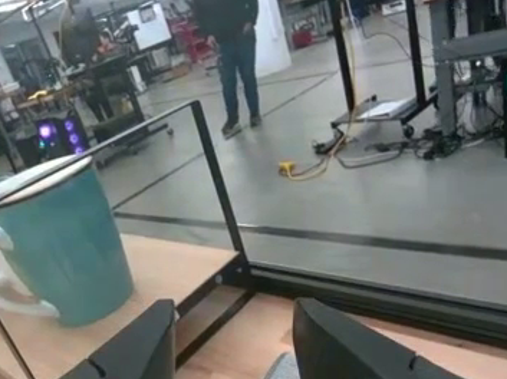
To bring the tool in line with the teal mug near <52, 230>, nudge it left.
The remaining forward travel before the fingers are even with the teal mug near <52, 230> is 21.9cm.
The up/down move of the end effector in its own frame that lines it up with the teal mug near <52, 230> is 5.9cm down.
